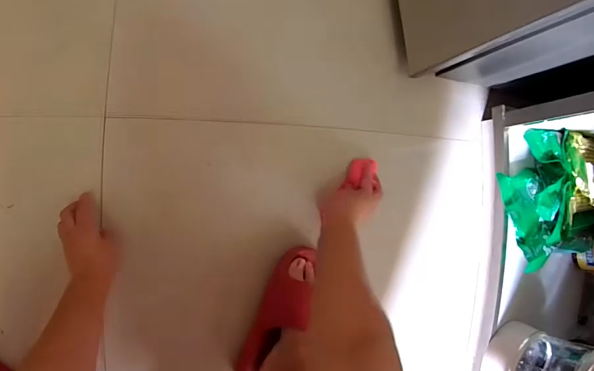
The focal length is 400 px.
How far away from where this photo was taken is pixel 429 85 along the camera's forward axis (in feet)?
2.452

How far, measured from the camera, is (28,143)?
551 mm

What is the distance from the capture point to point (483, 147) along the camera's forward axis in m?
0.814

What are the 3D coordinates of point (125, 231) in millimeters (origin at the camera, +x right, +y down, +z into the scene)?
(-268, 75, 590)

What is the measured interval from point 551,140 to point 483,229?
247mm

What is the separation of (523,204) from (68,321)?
2.561ft

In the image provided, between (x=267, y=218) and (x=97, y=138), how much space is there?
0.308 m

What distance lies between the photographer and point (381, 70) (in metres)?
0.723

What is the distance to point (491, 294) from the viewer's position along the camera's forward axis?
0.731 m

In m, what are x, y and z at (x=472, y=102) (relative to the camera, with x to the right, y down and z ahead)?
(0.380, -0.169, 0.790)

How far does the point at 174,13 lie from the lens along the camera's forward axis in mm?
648

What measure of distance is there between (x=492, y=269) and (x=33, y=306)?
0.850 metres

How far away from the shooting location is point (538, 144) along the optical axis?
0.701 m

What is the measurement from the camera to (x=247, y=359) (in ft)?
2.039

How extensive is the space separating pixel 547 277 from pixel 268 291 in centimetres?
63.9

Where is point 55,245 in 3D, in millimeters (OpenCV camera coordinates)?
(-378, 100, 550)

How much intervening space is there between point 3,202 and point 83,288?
0.245 metres

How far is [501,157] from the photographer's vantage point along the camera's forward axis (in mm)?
732
